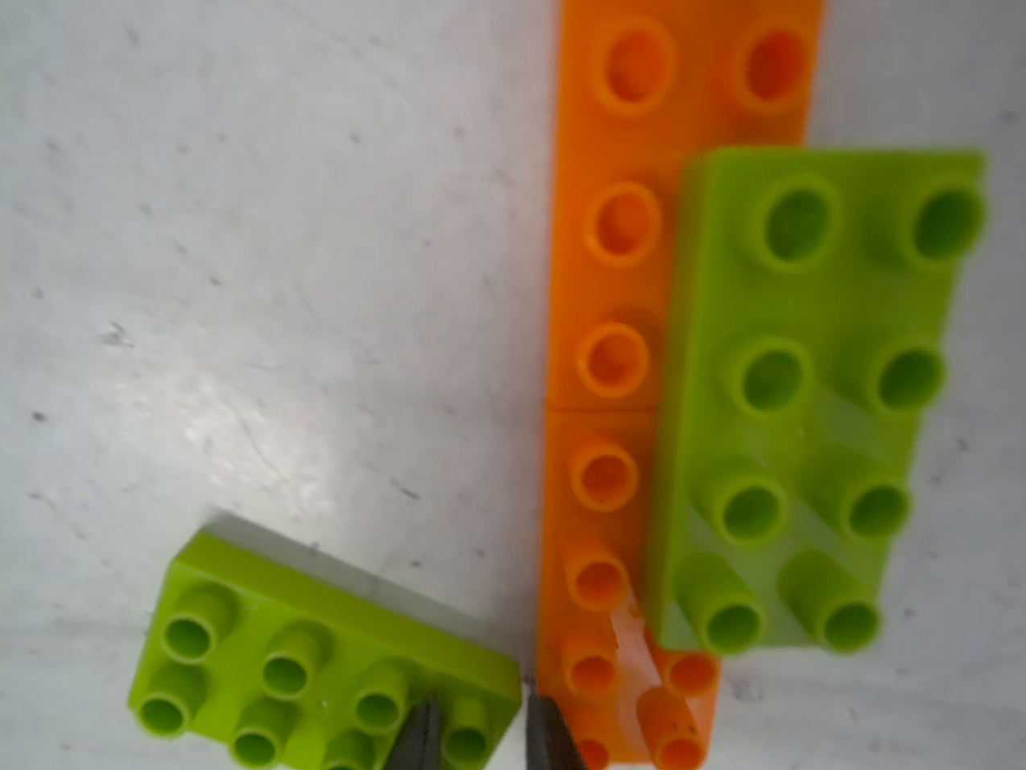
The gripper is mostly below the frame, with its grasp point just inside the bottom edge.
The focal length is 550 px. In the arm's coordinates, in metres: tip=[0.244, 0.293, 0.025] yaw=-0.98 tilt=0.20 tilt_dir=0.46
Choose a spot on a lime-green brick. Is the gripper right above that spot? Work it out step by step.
Lime-green brick: at (279, 666)
Spot straight below the gripper: (492, 733)
Offset right in the image ≈ -0.036 m
Offset up in the image ≈ 0.013 m
Image right, in the arm's axes = (cos(yaw), sin(yaw)) = (cos(-0.98), sin(-0.98)) = (0.557, -0.830)
Image up, in the arm's axes = (-sin(yaw), cos(yaw)) = (0.830, 0.557)
Move = offset right × image right + offset up × image up = -0.036 × (0.557, -0.830) + 0.013 × (0.830, 0.557) = (-0.009, 0.037) m
Goal = tip + move = (0.244, 0.293) + (-0.009, 0.037) = (0.235, 0.330) m
Length of the move = √((-0.009)² + 0.037²) = 0.038 m
Lined up (within 0.02 m)? 0.038 ≥ 0.02, so no
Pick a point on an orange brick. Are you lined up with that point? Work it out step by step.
Orange brick: at (635, 696)
Spot straight below the gripper: (492, 733)
Offset right in the image ≈ 0.024 m
Offset up in the image ≈ 0.008 m
Image right, in the arm's axes = (cos(yaw), sin(yaw)) = (cos(-0.98), sin(-0.98)) = (0.557, -0.830)
Image up, in the arm's axes = (-sin(yaw), cos(yaw)) = (0.830, 0.557)
Move = offset right × image right + offset up × image up = 0.024 × (0.557, -0.830) + 0.008 × (0.830, 0.557) = (0.020, -0.015) m
Goal = tip + move = (0.244, 0.293) + (0.020, -0.015) = (0.264, 0.278) m
Length of the move = √(0.020² + (-0.015)²) = 0.025 m
Lined up (within 0.02 m)? 0.025 ≥ 0.02, so no
